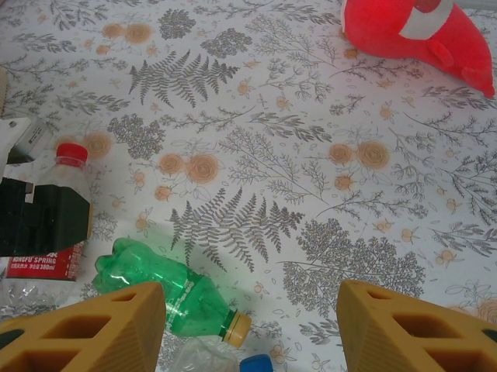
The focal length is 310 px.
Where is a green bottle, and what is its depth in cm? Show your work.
Position in the image: (199, 311)
Endpoints: (100, 257), (245, 334)
Span in pixels = √((245 − 100)² + (334 − 257)²) = 164 px
Physical span ≈ 15.8 cm
Depth = focal length × physical span ÷ span in pixels = 310 × 15.8 ÷ 164 = 29.9 cm
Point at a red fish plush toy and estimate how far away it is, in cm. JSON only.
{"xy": [430, 31], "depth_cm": 36.6}
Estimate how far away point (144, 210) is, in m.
0.369
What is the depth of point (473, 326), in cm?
6.4
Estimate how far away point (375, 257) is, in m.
0.343
